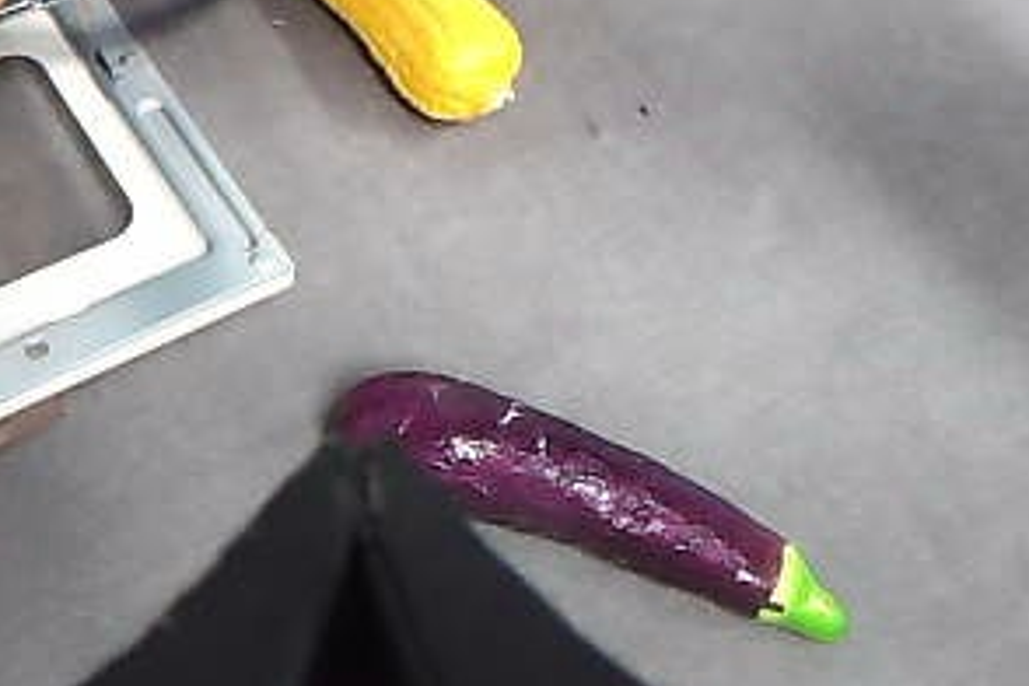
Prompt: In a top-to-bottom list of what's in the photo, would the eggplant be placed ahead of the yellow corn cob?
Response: no

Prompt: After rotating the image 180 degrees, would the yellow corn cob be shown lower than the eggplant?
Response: yes

